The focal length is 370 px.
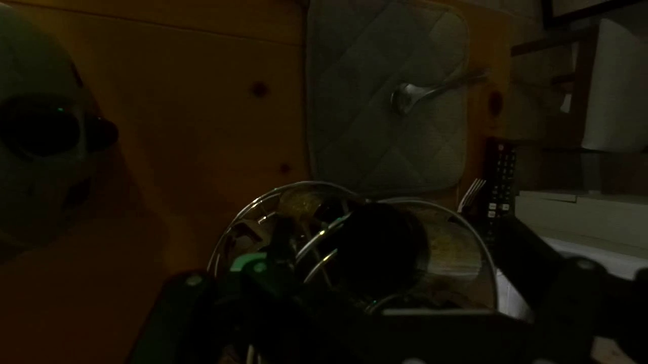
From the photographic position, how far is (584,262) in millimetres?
118

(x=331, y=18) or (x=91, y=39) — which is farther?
(x=331, y=18)

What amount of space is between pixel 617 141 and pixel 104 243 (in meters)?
1.682

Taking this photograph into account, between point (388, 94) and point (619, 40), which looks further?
point (619, 40)

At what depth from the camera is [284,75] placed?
34.7 cm

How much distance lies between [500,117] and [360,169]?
0.736 ft

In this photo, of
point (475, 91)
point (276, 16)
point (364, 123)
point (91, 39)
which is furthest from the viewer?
point (475, 91)

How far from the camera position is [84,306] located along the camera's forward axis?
0.965 feet

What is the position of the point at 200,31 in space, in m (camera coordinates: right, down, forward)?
(-0.106, -0.129, 0.312)

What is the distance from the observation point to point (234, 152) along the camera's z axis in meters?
0.335

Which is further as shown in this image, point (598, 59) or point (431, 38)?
point (598, 59)

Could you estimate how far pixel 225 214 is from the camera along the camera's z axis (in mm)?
337

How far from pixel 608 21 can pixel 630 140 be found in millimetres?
454

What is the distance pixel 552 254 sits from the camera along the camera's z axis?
0.128 m

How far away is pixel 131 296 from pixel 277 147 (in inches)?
6.99

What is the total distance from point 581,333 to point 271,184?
0.975 ft

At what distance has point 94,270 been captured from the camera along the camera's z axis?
0.295 metres

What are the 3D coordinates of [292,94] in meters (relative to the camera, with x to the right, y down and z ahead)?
(-0.032, -0.085, 0.353)

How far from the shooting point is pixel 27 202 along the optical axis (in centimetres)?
15.4

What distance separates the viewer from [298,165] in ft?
1.195

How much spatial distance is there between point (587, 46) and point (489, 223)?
4.262 ft

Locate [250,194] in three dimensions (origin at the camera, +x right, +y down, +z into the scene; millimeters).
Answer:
(-71, 10, 345)

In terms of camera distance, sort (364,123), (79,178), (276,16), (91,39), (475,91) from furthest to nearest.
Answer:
1. (475,91)
2. (364,123)
3. (276,16)
4. (91,39)
5. (79,178)
